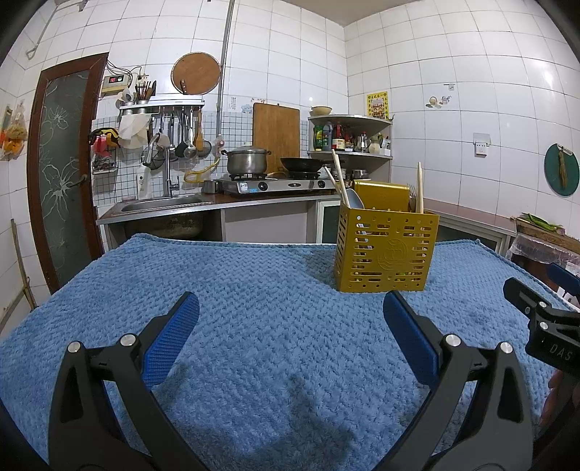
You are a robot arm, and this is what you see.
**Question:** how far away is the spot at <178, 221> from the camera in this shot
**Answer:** about 100.9 cm

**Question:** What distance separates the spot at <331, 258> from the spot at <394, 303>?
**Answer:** about 36.8 cm

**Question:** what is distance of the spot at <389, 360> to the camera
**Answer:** about 18.9 cm

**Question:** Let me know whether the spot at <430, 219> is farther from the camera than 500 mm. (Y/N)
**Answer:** N

